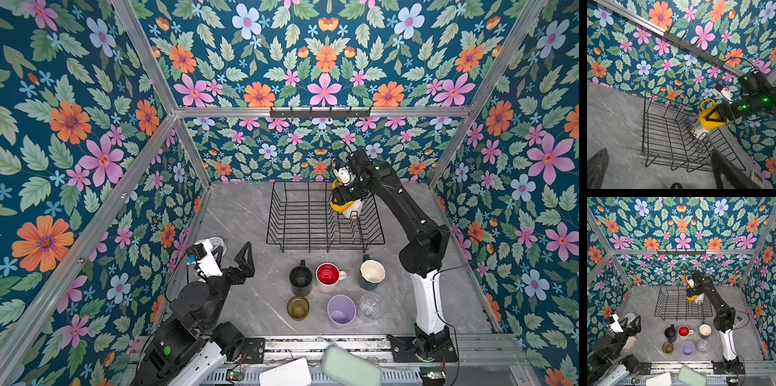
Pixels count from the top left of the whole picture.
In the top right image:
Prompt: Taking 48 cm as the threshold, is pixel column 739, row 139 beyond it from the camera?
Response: yes

